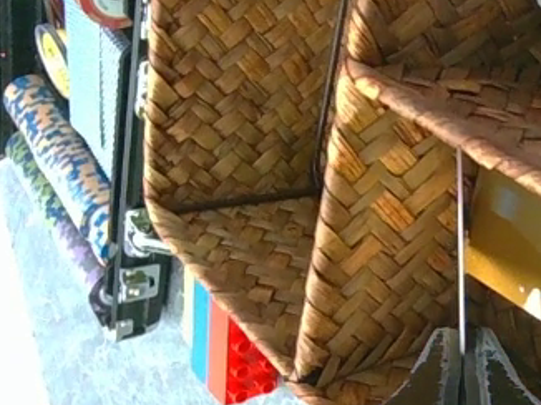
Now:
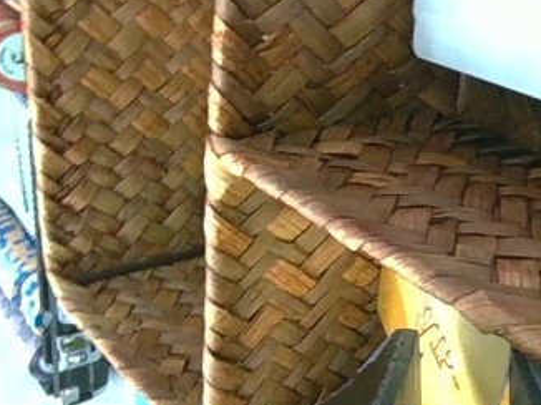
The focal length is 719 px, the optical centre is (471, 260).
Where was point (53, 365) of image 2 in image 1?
[113, 297]
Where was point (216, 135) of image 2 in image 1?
[353, 59]
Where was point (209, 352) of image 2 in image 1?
[315, 273]
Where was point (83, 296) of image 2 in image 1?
[177, 224]
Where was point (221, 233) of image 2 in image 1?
[343, 156]
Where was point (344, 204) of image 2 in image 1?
[477, 129]
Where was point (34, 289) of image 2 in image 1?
[103, 221]
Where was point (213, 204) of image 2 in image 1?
[339, 127]
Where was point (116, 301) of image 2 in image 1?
[207, 232]
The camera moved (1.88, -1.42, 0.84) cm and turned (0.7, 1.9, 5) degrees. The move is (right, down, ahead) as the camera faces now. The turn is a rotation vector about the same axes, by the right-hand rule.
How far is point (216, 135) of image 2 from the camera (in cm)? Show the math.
Match in image 1: (353, 59)
Lens distortion: small
With the camera's turn undone = (353, 59) rotated by (-0.7, -1.9, -5) degrees = (312, 79)
Disparity in x = 312 − 216 = 96 px
Pixels from centre = 312 − 471 = -159 px
Depth = (focal length × move right − pixels from centre × move ahead) ÷ disparity = (719 × 1.88 − (-159) × 0.84) ÷ 96 = (1351.72 − (-133.56)) ÷ 96 = 1485.28 ÷ 96 = 15.5 cm
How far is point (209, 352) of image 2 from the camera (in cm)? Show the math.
Match in image 1: (315, 273)
Lens distortion: small
With the camera's turn undone = (315, 273) rotated by (-0.7, -1.9, -5) degrees = (292, 297)
Disparity in x = 292 − 209 = 83 px
Pixels from centre = 292 − 471 = -179 px
Depth = (focal length × move right − pixels from centre × move ahead) ÷ disparity = (719 × 1.88 − (-179) × 0.84) ÷ 83 = (1351.72 − (-150.36)) ÷ 83 = 1502.08 ÷ 83 = 18.1 cm
